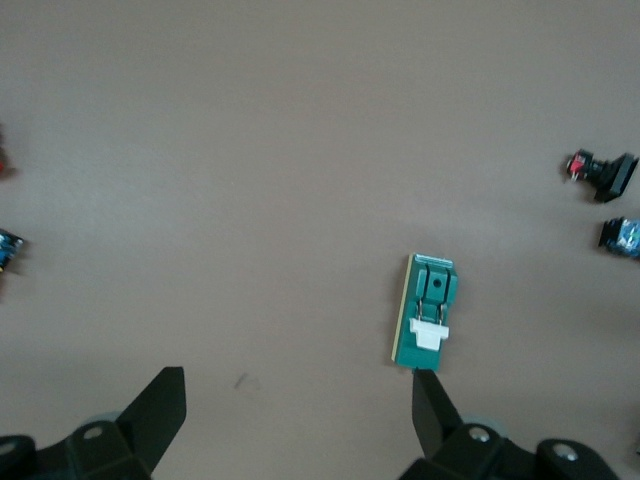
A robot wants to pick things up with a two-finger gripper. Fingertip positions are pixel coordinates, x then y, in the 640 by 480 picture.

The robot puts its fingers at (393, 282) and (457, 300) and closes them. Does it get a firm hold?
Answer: Yes

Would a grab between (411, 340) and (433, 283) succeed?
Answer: No

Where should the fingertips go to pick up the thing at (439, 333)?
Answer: [[392, 305], [452, 317]]

